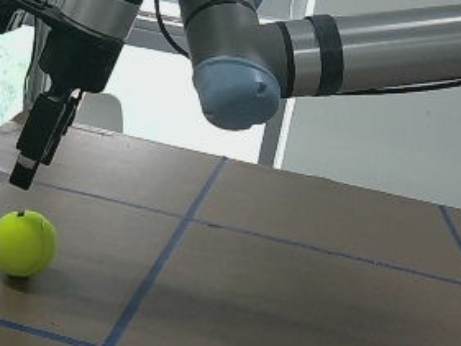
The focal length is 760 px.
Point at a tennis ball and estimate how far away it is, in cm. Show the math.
Position in the image: (23, 240)
Endpoints: (22, 210), (22, 276)
Apparent size = 276 - 210 = 66 px
Real size: about 6.5 cm
Depth = focal length * real size / apparent size = 760 * 6.5 / 66 = 74.8 cm
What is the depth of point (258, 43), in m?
0.685
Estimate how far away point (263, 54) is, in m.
0.683
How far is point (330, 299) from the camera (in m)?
0.868
